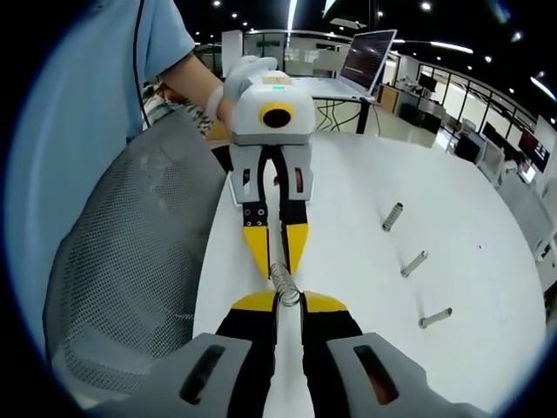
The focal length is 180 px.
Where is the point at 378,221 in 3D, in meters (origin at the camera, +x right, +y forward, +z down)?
(0.164, 0.299, 0.014)

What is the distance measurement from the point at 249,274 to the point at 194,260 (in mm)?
94

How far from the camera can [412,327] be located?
17.1cm

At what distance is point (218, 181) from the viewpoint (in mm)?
355

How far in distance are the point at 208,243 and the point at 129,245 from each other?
0.124 meters

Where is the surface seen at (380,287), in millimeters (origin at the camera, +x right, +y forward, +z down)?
(132, 217, 103)

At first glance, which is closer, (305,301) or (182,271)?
(305,301)

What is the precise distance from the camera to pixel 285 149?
0.172 m

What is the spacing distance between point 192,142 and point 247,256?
230 mm

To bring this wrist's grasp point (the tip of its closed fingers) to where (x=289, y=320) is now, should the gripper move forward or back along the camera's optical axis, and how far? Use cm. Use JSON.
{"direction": "forward", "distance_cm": 6.6}

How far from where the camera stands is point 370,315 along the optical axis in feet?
0.629

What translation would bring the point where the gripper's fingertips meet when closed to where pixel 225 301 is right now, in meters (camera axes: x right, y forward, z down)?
(-0.079, 0.078, 0.048)

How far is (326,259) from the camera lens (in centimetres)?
25.0

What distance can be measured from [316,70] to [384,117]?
263.8 cm

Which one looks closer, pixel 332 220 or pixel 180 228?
pixel 180 228

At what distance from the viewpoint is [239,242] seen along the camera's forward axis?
265 millimetres

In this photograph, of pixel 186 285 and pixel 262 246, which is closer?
pixel 262 246

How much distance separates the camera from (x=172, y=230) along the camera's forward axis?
0.230 m

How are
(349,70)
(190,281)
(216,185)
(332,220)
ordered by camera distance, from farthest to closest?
(349,70) → (216,185) → (332,220) → (190,281)

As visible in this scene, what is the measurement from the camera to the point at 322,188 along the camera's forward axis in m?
0.354

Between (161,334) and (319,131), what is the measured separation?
0.644m

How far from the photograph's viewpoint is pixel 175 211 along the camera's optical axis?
24.2cm

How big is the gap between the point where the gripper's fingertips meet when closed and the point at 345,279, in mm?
131

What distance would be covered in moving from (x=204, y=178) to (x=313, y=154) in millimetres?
270

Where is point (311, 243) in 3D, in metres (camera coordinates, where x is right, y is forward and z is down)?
(0.037, 0.268, 0.044)

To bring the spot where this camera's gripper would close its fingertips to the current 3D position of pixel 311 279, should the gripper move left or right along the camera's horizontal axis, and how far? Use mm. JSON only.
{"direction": "right", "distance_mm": 29}

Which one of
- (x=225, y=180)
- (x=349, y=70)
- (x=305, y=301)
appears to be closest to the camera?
(x=305, y=301)
